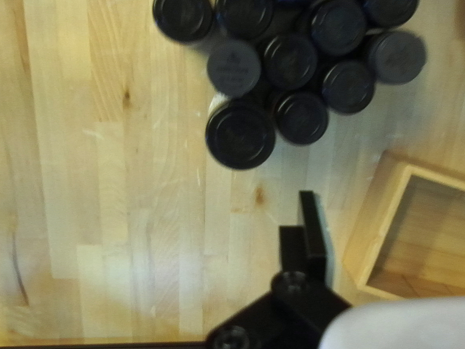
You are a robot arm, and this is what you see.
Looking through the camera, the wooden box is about 51 cm away.
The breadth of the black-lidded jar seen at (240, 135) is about 5 cm.
